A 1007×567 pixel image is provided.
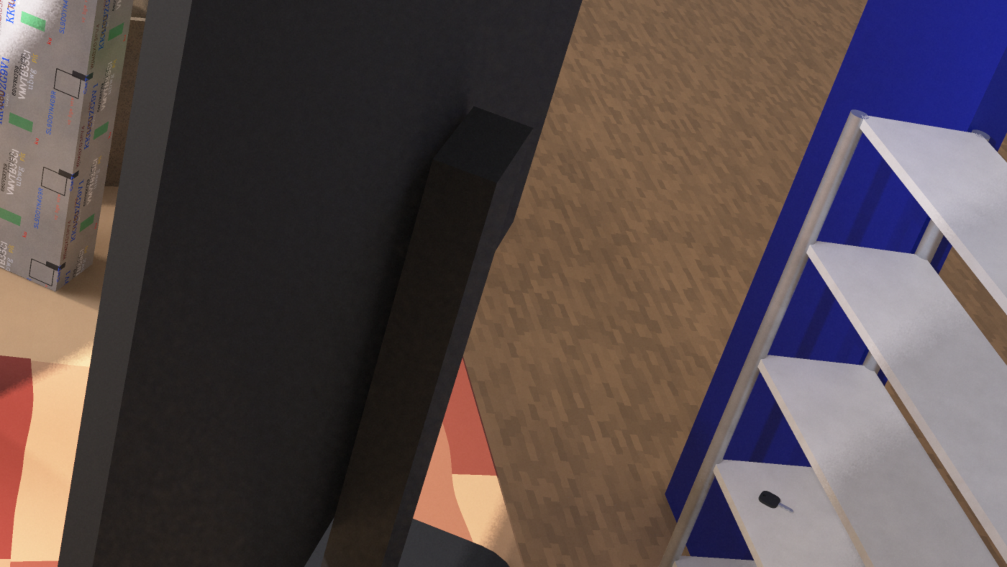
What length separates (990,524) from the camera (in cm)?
146.6

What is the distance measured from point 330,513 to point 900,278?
4.272 ft

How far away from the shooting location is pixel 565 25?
830 mm

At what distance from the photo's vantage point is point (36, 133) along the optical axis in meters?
0.88

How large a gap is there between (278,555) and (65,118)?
386 millimetres

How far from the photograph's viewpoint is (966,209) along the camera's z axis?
1.63 meters

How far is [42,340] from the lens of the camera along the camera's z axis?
0.89 metres

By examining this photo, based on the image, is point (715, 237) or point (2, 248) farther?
point (715, 237)

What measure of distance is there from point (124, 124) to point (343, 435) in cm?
46.8

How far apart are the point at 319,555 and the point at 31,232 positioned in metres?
0.28

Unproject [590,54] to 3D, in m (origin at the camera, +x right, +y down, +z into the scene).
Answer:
(0.219, -0.578, 4.001)

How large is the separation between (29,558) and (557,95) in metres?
3.06

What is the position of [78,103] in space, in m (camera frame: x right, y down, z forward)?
(-0.231, -0.098, 0.863)

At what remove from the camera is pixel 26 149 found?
0.89 meters

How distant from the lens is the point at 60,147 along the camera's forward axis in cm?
88.0

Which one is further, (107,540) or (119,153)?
(119,153)

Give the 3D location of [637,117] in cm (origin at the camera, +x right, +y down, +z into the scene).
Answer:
(31.7, -39.2, 374.8)

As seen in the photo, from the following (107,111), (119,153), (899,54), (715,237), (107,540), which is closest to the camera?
(107,540)

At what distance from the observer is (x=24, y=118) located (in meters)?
0.88

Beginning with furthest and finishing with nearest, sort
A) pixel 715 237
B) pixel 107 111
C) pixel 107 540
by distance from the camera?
pixel 715 237
pixel 107 111
pixel 107 540

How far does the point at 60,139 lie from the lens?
34.53 inches

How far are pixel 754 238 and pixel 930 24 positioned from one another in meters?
1.46

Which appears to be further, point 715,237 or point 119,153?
point 715,237
